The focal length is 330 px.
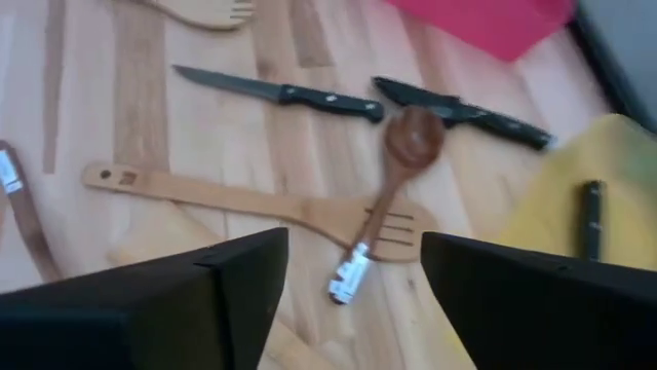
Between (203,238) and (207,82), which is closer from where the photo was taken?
(203,238)

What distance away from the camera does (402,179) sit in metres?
0.312

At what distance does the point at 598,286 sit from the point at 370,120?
0.996ft

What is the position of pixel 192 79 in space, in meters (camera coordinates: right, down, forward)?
(-0.135, -0.106, 0.329)

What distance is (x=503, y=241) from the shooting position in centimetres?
31.7

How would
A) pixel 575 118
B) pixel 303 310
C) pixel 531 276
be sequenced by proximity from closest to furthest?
1. pixel 531 276
2. pixel 303 310
3. pixel 575 118

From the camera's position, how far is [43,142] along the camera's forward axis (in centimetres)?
28.5

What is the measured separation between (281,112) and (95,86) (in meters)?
0.174

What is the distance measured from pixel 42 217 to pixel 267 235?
271mm

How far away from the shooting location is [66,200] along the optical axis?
0.889ft

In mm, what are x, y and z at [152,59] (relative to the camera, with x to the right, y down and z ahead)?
(-176, -127, 331)

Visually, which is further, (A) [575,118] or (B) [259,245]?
(A) [575,118]

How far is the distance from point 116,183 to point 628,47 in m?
0.615

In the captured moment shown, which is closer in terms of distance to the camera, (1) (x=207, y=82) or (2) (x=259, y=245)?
(2) (x=259, y=245)

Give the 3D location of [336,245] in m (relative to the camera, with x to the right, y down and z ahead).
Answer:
(0.006, 0.051, 0.292)

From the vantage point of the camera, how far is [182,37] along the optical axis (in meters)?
0.346

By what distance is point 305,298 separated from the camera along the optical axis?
27.3cm

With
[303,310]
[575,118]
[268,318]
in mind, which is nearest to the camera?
[268,318]

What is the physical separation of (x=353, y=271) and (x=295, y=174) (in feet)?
0.340

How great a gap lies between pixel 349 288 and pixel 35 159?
28.3cm

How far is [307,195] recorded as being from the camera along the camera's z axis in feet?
0.992

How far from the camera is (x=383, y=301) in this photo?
281mm

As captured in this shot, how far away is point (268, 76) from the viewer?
34.4 centimetres
